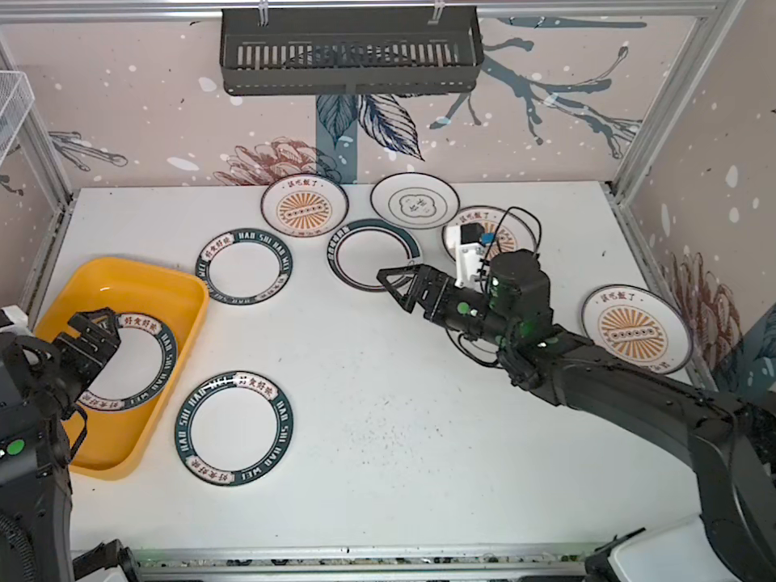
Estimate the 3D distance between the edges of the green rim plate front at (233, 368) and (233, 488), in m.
0.180
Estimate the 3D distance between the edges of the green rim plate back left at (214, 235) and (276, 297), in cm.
18.1
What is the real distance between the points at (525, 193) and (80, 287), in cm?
88.3
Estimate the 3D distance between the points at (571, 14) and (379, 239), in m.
0.510
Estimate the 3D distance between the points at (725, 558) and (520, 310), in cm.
28.2
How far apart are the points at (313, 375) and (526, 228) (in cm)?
51.7
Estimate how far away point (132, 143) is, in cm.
117.9
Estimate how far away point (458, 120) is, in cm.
115.3
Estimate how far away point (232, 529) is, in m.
0.835
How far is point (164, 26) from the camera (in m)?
1.001
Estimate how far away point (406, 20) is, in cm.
94.8
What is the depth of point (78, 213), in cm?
119.9
